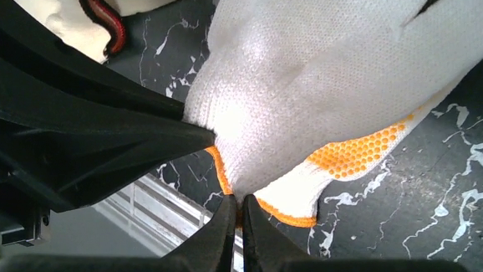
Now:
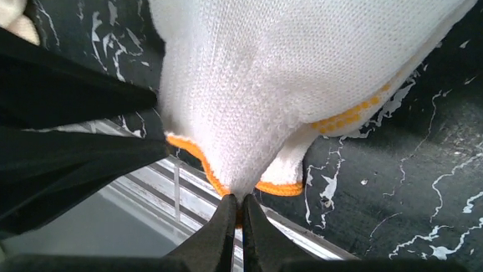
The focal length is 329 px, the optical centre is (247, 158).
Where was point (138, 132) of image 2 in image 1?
[172, 184]
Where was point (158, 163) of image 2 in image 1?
[186, 209]
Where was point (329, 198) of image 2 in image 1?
[326, 248]
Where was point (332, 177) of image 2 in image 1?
[329, 232]
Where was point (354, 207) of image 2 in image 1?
[346, 257]
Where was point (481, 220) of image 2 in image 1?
hidden
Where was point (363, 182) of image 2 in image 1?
[352, 238]
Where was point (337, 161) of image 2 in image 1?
[333, 220]
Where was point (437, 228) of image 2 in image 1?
out of view
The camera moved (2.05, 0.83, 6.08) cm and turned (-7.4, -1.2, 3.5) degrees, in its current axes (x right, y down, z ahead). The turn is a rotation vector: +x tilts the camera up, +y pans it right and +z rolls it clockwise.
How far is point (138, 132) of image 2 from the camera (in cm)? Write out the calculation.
Match in image 1: (172, 184)
Lens distortion: small
With the camera's turn undone = (172, 184) rotated by (7.4, 1.2, -3.5) degrees = (180, 146)
Shift in x = 180 - 138 = 42 px
Pixels from centre = 180 - 247 = -67 px
Depth = (focal length * move right - pixels from centre * move ahead) / shift = (329 * 2.05 - (-67) * 6.08) / 42 = (674.45 - (-407.36)) / 42 = 1081.81 / 42 = 25.8 cm
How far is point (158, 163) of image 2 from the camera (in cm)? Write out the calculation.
Match in image 1: (186, 209)
Lens distortion: small
With the camera's turn undone = (186, 209) rotated by (7.4, 1.2, -3.5) degrees = (196, 169)
Shift in x = 196 - 158 = 38 px
Pixels from centre = 196 - 247 = -51 px
Depth = (focal length * move right - pixels from centre * move ahead) / shift = (329 * 2.05 - (-51) * 6.08) / 38 = (674.45 - (-310.08)) / 38 = 984.53 / 38 = 25.9 cm
